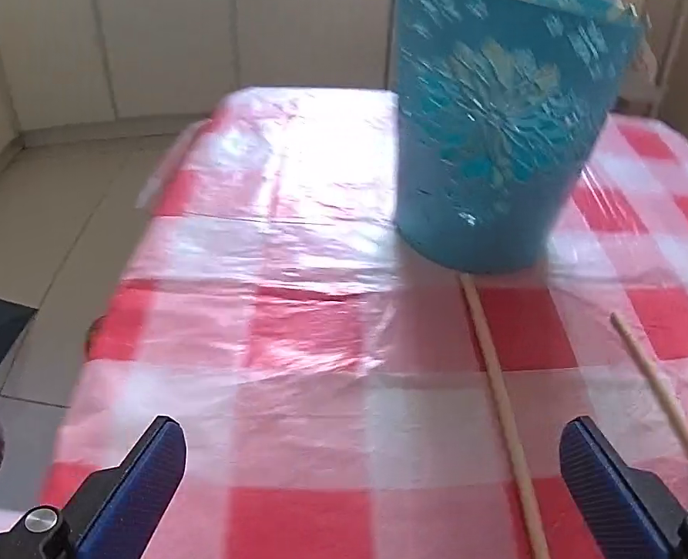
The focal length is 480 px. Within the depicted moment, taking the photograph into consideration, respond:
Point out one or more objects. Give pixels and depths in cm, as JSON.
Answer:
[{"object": "red-checked table", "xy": [297, 328], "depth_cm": 23.2}, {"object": "blue cut-out basket", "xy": [497, 120], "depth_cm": 19.2}]

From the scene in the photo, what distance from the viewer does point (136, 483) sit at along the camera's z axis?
86mm

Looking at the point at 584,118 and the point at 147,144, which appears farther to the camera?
the point at 147,144

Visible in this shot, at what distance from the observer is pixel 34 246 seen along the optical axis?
36.05 inches

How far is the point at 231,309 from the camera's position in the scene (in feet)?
0.782

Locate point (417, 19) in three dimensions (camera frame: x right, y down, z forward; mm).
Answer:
(31, -115, 185)

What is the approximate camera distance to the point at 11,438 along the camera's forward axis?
1.966ft

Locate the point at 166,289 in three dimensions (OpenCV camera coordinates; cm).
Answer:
(-9.7, 0.5, 24.7)

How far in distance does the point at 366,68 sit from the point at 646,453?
108.8 centimetres

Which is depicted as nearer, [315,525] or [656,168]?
[315,525]

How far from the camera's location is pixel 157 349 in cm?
21.6

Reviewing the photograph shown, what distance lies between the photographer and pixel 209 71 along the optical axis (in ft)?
3.576

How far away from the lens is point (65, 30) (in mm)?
963

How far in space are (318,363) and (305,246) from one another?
83 mm

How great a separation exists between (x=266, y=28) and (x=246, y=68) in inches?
4.69

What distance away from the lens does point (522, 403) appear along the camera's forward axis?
204mm

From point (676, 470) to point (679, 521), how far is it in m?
0.151

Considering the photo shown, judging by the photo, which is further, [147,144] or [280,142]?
[147,144]
